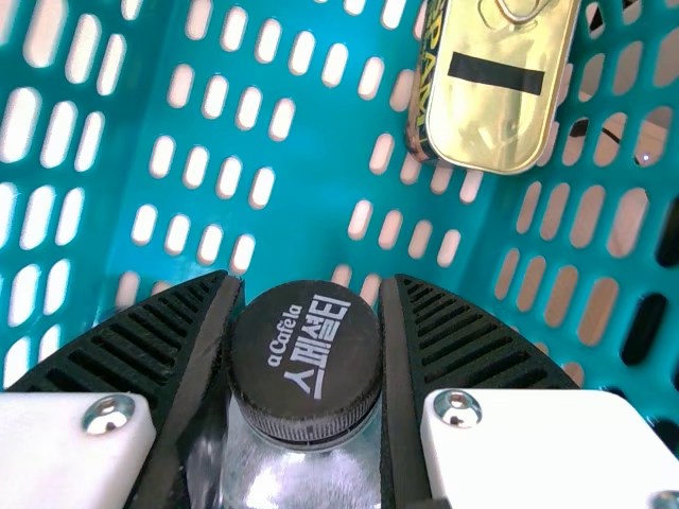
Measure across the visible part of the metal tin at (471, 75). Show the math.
Physical size ≈ 6.3 cm
Edge pixels: (417, 66), (557, 91)
Size in pixels = sqrt((557 - 417)^2 + (91 - 66)^2) = 142 px
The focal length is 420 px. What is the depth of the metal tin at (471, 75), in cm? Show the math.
Depth = focal length * physical size / size in pixels = 420 * 6.3 / 142 = 18.6 cm
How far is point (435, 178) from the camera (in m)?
0.229
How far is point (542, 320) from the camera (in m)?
0.175
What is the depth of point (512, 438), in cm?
6.1
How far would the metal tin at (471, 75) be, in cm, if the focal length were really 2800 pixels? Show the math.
Depth = focal length * physical size / size in pixels = 2800 * 6.3 / 142 = 124.2 cm
